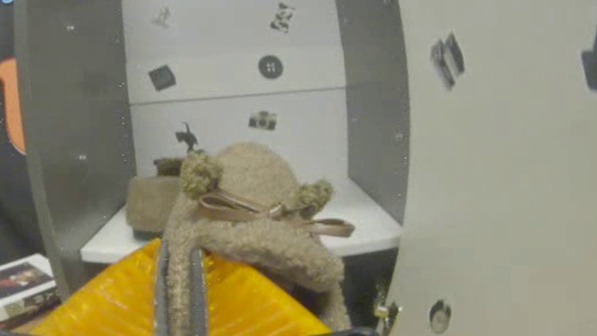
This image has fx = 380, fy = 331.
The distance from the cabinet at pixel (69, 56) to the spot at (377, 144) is 0.377 m.
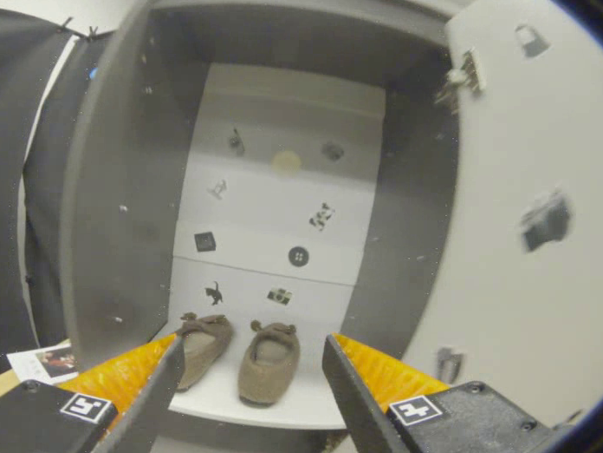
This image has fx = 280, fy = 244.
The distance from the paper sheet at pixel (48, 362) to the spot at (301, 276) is 0.707 m.
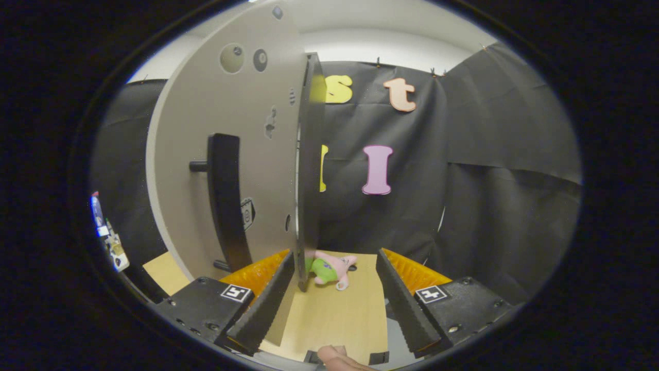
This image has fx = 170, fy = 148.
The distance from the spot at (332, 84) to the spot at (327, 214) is 0.919 m.
